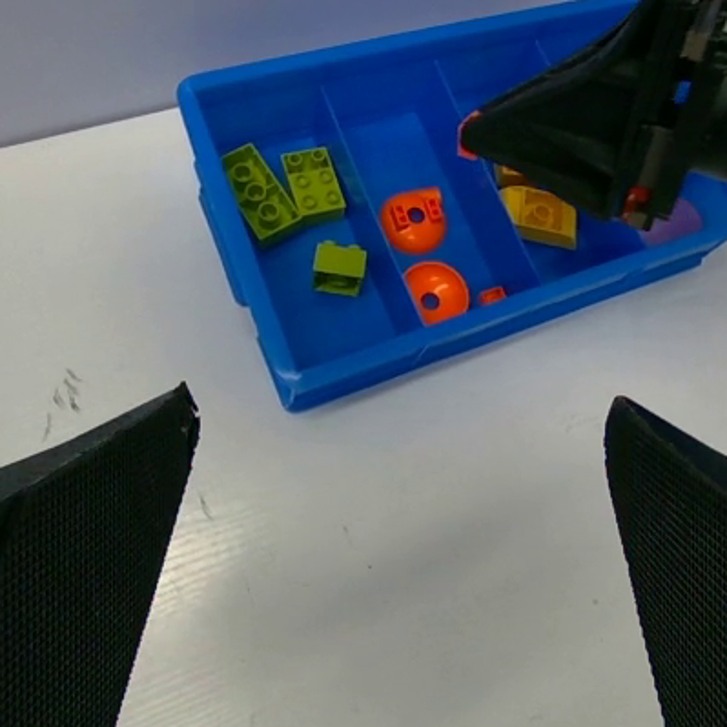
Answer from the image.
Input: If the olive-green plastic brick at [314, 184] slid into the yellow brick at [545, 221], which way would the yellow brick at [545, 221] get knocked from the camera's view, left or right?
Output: Right.
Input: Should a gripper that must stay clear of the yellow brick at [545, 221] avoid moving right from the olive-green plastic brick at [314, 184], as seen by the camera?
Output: Yes.
